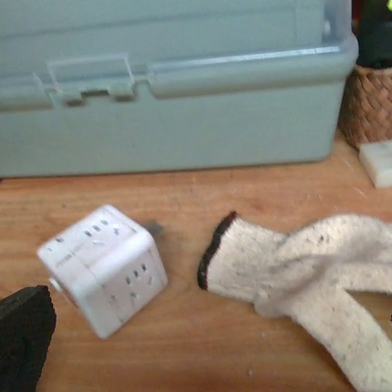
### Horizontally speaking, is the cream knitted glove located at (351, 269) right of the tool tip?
Yes.

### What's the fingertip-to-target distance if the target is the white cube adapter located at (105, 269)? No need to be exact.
Around 13 cm.

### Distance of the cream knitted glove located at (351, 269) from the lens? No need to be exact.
Around 20 cm.

